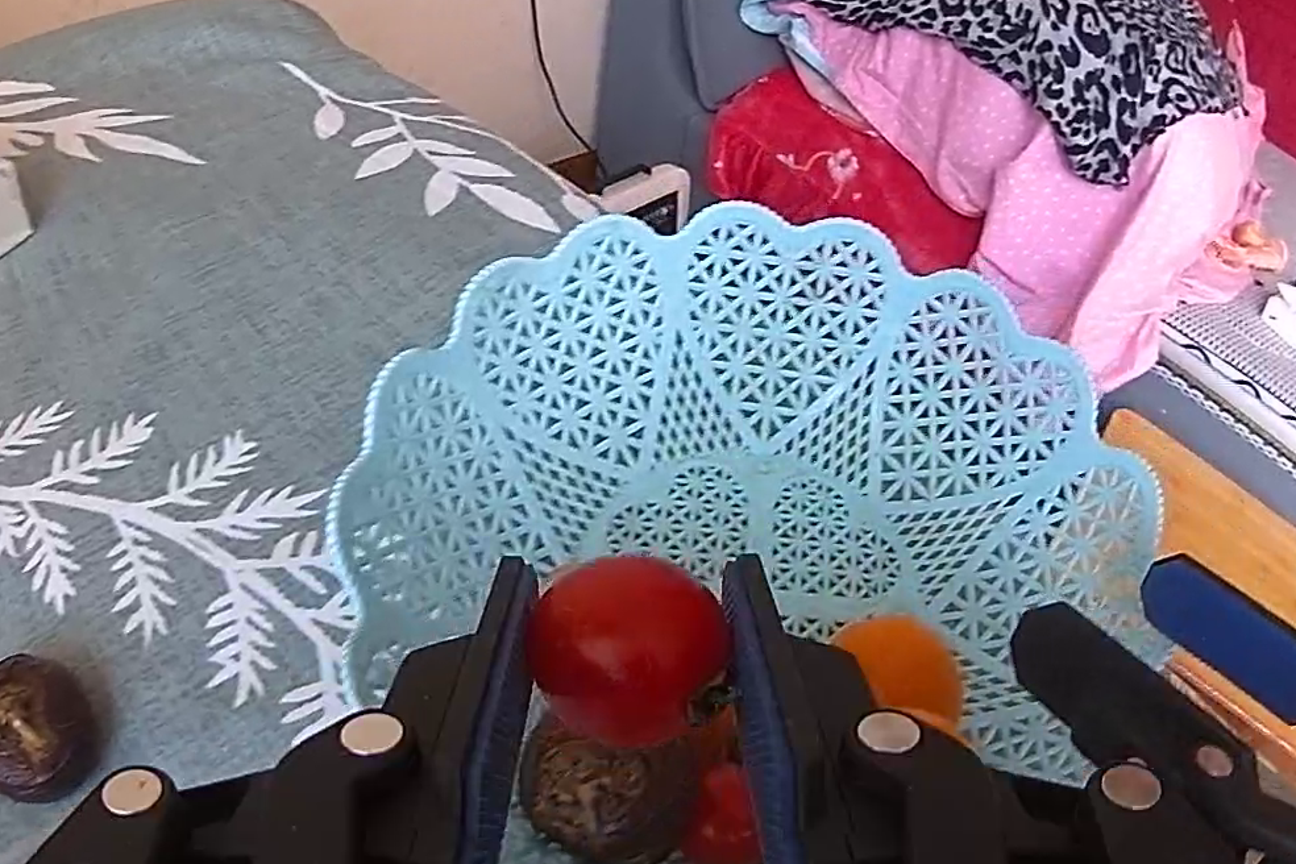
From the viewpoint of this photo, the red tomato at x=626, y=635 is 0.106 meters away.
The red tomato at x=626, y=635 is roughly 0.026 meters across.
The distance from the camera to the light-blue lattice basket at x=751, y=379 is 0.262 meters.
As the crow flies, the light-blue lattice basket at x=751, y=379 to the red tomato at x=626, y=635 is 0.165 meters.
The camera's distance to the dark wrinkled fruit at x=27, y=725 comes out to 0.144 meters.
